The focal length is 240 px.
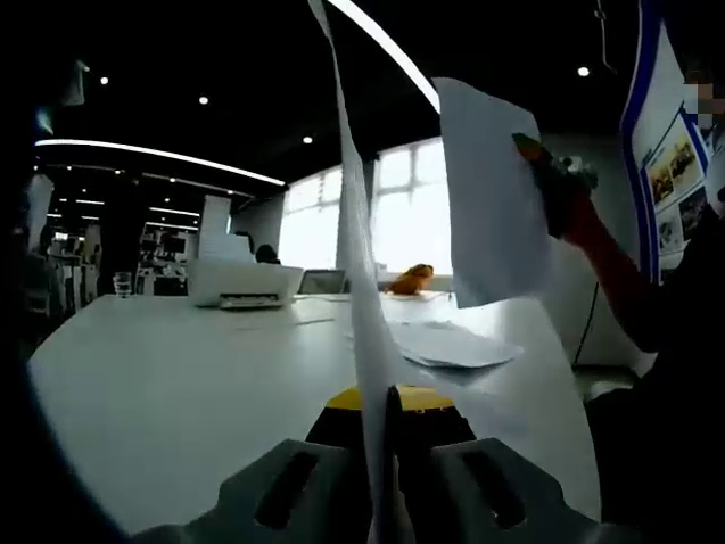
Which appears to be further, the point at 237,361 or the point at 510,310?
the point at 510,310

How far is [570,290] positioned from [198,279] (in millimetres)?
2636

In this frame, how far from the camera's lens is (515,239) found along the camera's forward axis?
27.8 centimetres

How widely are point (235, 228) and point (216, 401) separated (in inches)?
282.25

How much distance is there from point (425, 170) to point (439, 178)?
0.25 m

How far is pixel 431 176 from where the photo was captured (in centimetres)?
266.9

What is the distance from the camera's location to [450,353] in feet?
1.21

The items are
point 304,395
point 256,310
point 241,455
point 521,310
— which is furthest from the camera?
point 521,310

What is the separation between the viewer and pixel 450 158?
242mm

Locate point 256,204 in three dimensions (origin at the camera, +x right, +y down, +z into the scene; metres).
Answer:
(-2.690, -1.689, 5.468)

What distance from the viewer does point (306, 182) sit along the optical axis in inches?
166.99

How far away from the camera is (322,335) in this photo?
48.2cm

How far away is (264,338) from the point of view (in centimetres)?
41.9

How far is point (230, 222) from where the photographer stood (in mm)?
6239

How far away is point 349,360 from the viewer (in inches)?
13.65

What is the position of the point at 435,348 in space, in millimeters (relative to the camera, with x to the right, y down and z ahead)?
(128, 137, 399)

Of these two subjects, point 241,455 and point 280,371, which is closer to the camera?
point 241,455

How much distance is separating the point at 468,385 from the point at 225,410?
10.53 inches

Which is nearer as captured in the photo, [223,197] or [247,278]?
[247,278]

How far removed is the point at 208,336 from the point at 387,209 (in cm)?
291.1

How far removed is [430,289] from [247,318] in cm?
229.8

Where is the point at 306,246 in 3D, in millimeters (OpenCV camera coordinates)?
(-964, -439, 4051)

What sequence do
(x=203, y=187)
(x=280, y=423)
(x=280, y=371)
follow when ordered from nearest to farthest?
1. (x=280, y=423)
2. (x=280, y=371)
3. (x=203, y=187)
